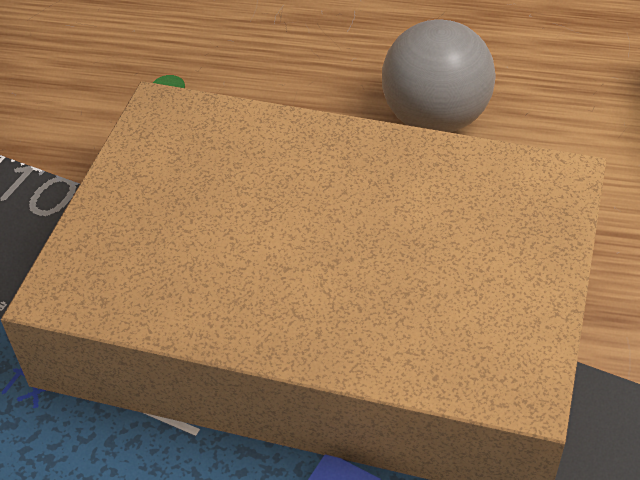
Compute the depth of the ball located at (438, 76) in camera coordinates. [inches] Leave out the unit. 19.8
Is the box located at (321, 284) in excess of 30 inches from the lens? Reply YES or NO. NO
Which is nearer in depth, the spot at pixel (476, 65) or the spot at pixel (454, 260)? spot at pixel (454, 260)
What's the distance from my viewpoint to the spot at pixel (350, 424) (inches)? Leave out the unit. 15.8
Depth of the spot at pixel (349, 345) from the viewer (inches)? Leave out the unit. 15.8
